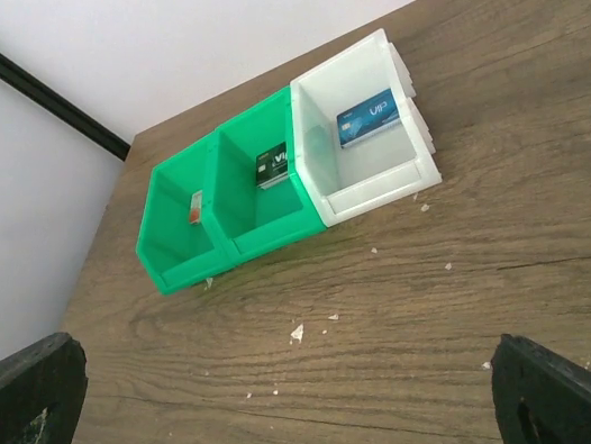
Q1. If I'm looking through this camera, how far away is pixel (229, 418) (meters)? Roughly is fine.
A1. 0.44 m

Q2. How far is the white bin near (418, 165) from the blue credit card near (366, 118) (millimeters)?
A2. 138 mm

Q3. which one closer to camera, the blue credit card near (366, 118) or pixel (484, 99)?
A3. pixel (484, 99)

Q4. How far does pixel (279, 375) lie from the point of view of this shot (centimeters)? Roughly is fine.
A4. 43 cm

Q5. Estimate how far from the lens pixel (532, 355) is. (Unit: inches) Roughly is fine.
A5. 3 in

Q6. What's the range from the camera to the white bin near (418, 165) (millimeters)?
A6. 395 mm

